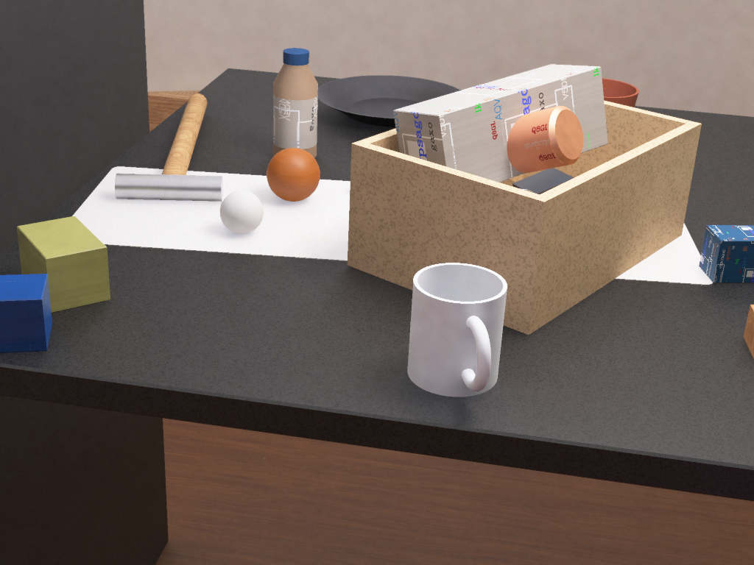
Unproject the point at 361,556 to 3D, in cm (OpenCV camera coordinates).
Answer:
(-3.0, 51.6, 207.2)

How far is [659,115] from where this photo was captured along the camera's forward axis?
1.107 meters

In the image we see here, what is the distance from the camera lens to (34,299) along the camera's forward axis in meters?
0.846

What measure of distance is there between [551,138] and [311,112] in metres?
0.396

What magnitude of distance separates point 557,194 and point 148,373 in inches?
13.94

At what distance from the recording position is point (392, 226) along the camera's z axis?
0.985m

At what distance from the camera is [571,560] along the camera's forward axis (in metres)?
2.090

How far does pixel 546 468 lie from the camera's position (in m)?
0.796

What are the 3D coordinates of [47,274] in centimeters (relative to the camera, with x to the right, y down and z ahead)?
(-26.5, -0.6, 88.7)

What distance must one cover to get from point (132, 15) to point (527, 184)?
0.783 meters

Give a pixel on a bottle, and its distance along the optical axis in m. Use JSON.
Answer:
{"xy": [295, 104], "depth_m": 1.264}

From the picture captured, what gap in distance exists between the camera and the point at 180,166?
1.191m

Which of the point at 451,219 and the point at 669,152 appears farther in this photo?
the point at 669,152

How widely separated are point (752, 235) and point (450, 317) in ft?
1.250

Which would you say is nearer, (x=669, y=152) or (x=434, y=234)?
(x=434, y=234)

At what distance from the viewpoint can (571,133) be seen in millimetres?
982

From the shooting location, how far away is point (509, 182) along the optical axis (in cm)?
112.8

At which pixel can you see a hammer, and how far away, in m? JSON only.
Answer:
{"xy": [175, 167], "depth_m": 1.183}

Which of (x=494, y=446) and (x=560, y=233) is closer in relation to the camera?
(x=494, y=446)
